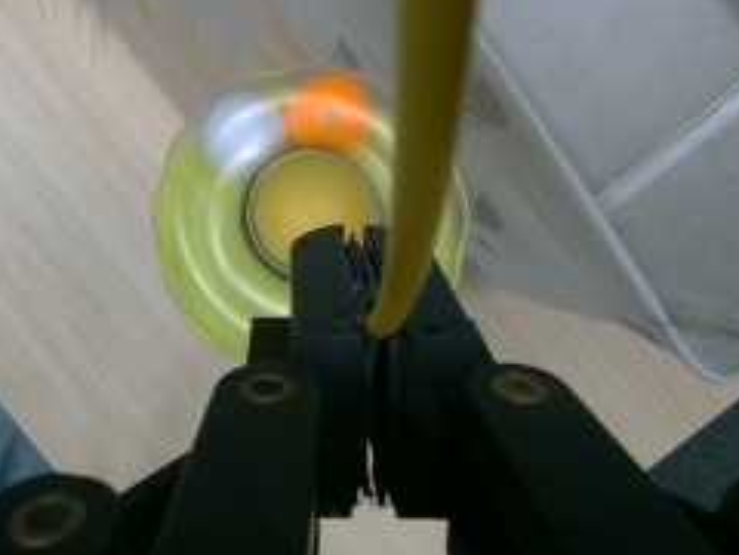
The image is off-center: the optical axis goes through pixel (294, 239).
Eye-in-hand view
From the gripper camera's point of view, where exactly is the white ball? Please answer with x, y, z in cm using the axes x forward, y left, z up. Answer: (16.2, 1.2, 2.5)
position of the orange blob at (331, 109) wrt camera, x forward, y left, z up, units cm? Answer: (16.2, -0.9, 3.1)
